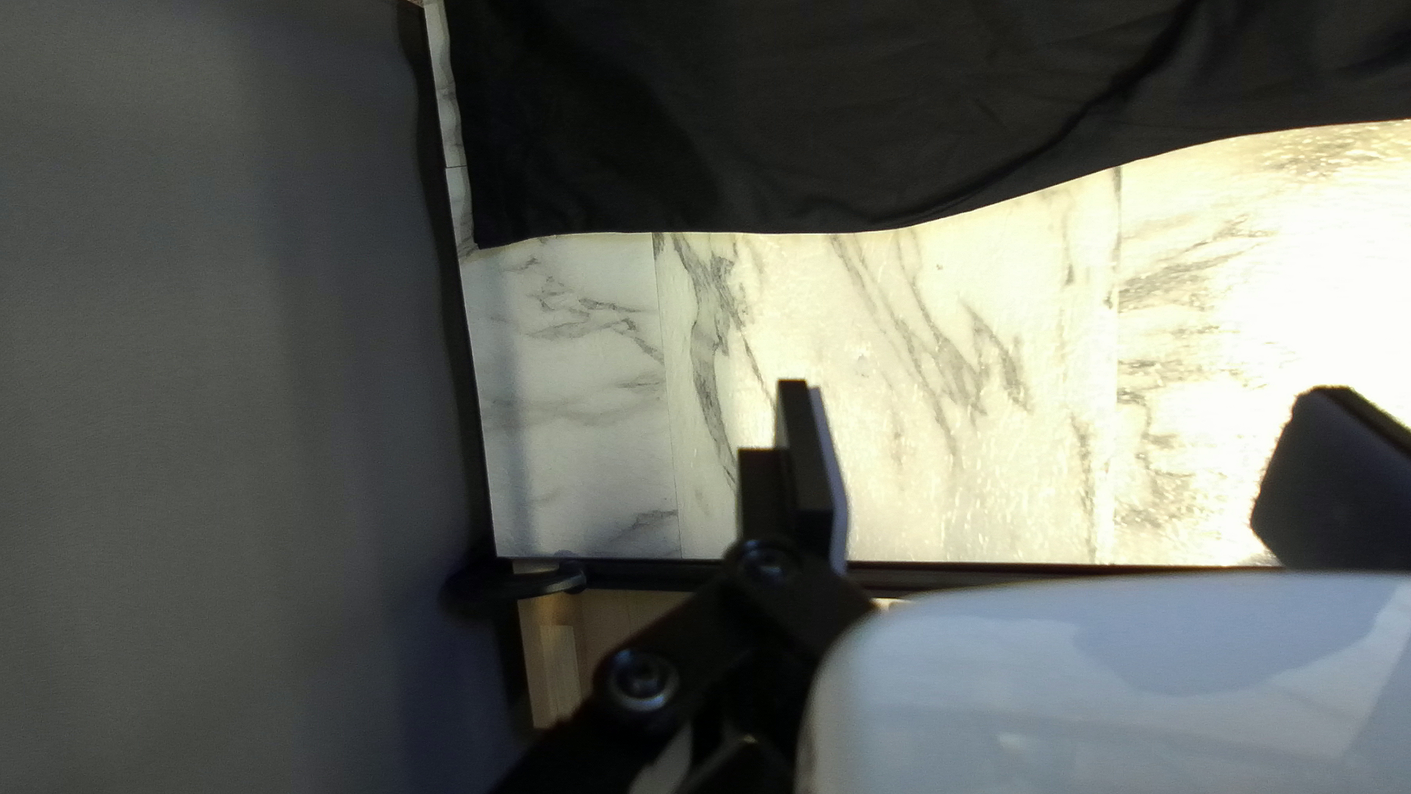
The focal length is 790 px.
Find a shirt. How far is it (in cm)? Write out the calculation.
Position in the image: (882, 104)
Edge pixels: (463, 123), (1337, 123)
Size in pixels = 1337 - 463 = 874 px
Real size ~ 55.9 cm
Distance from the camera = focal length * real size / size in pixels = 790 * 55.9 / 874 = 50.5 cm
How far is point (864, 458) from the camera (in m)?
0.567
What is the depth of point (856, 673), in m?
0.072
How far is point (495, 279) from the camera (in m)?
0.602
